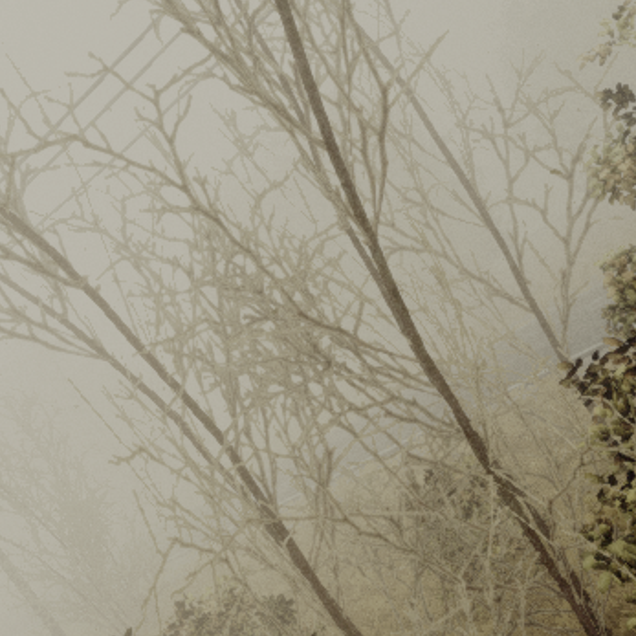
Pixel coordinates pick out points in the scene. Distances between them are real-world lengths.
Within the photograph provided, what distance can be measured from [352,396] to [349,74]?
31.7m

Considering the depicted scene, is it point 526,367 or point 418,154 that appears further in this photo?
point 418,154

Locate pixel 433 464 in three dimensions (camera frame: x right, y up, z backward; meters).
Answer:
(1.27, -1.58, -6.17)

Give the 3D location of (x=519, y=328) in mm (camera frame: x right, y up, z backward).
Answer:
(8362, -459, -23156)

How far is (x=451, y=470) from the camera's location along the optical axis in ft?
20.2

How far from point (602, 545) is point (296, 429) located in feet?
105

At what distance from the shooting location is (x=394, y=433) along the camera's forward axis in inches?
802

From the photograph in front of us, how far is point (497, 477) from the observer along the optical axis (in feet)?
16.0

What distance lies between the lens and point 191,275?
626 centimetres

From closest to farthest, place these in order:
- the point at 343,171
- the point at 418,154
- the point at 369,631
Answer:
the point at 343,171
the point at 369,631
the point at 418,154

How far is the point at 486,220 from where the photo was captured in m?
9.47

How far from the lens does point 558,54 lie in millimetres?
34547

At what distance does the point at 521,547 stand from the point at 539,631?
223 centimetres

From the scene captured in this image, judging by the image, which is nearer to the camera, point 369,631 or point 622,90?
point 622,90

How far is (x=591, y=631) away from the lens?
17.4ft

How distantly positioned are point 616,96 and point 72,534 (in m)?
17.6

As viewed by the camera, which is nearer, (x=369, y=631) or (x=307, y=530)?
(x=369, y=631)

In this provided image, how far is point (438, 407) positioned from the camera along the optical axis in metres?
19.7

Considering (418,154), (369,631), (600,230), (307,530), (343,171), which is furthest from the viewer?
(418,154)
